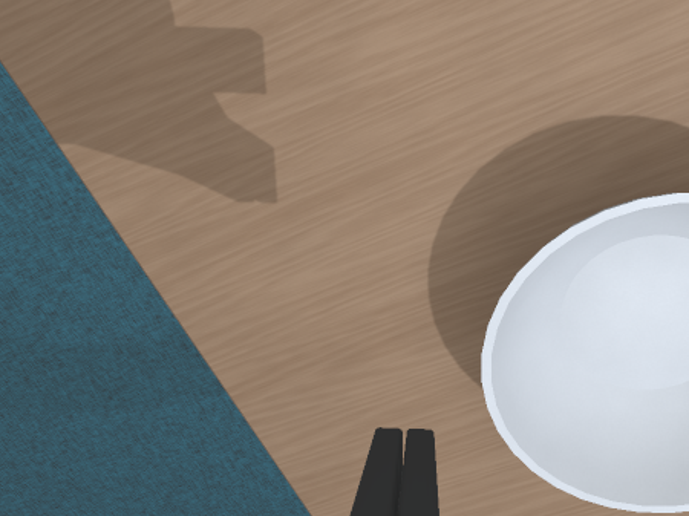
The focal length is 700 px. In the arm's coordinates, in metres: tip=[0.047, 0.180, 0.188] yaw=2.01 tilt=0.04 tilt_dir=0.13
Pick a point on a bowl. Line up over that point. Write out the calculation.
Bowl: at (679, 352)
Where the gripper would land: (429, 258)
Gap right in the picture: about 0.088 m
Gap up in the picture: about -0.032 m
Picture right, in the arm's axes = (cos(yaw), sin(yaw)) = (cos(2.01), sin(2.01)) = (-0.425, 0.905)
Picture up, in the arm's axes = (-sin(yaw), cos(yaw)) = (-0.905, -0.425)
Move = gap right * picture right + gap up * picture up = 0.088 * (-0.425, 0.905) + (-0.032) * (-0.905, -0.425) = (-0.008, 0.093) m
New position = tip + move = (0.047, 0.180) + (-0.008, 0.093) = (0.039, 0.273) m
Length of the move = sqrt((-0.008)^2 + 0.093^2) = 0.093 m
Already lined up (within 0.02 m)? 0.093 >= 0.02, so no
